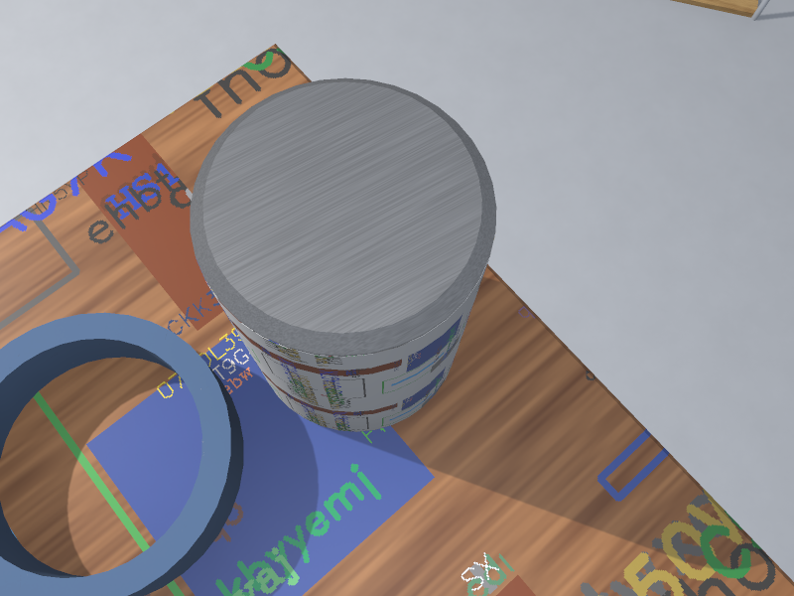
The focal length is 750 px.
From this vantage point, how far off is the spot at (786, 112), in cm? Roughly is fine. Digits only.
138
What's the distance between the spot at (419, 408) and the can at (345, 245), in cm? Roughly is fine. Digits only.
11
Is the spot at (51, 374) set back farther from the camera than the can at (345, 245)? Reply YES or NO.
YES
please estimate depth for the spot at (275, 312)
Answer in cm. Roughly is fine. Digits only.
17
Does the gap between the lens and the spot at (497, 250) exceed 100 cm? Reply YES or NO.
YES
